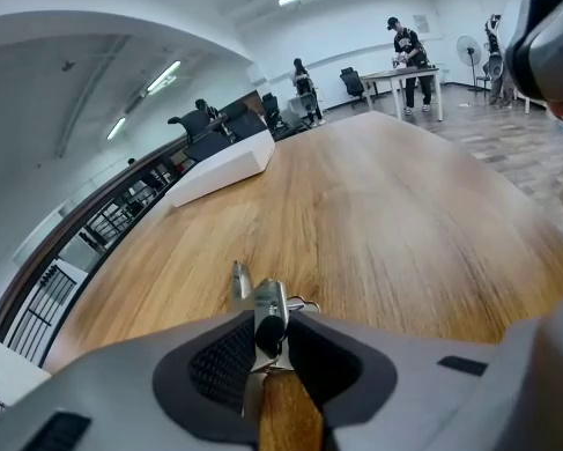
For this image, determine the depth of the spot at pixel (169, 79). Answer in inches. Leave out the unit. 128.1
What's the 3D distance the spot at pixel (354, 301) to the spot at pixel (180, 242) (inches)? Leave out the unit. 12.3
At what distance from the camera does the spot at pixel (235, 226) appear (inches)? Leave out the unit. 10.7
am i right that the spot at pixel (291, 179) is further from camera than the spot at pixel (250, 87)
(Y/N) N
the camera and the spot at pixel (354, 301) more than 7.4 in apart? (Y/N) N
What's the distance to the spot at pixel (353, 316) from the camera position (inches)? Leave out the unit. 4.5
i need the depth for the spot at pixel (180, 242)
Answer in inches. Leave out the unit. 12.1
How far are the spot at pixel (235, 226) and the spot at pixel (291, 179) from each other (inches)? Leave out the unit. 5.3
